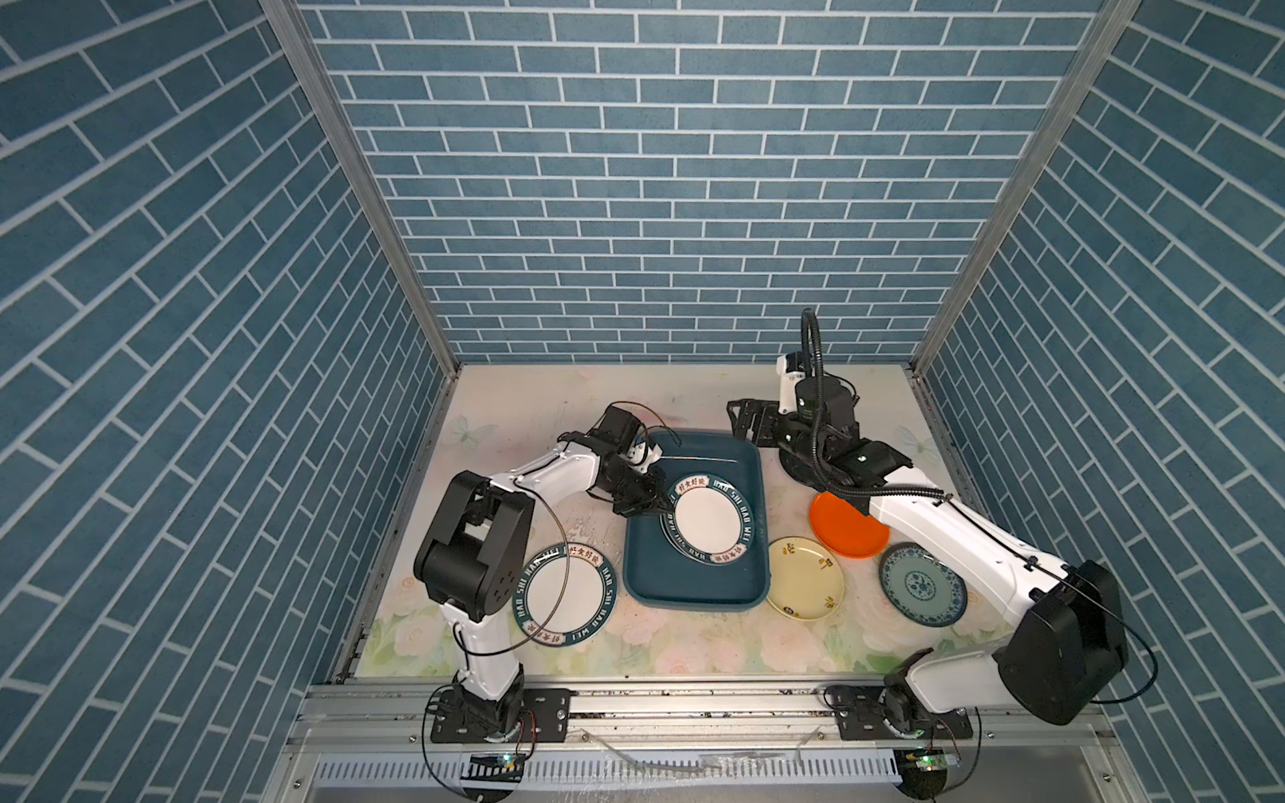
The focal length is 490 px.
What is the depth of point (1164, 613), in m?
0.66
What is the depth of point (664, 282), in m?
1.10
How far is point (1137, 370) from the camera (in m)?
0.70
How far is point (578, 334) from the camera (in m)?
1.23
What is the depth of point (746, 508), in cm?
96.1
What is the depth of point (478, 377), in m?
1.25
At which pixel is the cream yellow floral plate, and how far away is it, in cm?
(808, 580), 89.0 cm
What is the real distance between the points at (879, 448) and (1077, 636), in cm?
25.3
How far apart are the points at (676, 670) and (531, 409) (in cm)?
65.3
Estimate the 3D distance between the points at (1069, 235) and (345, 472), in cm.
130.4
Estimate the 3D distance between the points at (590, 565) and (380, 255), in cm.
75.1
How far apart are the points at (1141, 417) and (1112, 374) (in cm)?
8.1
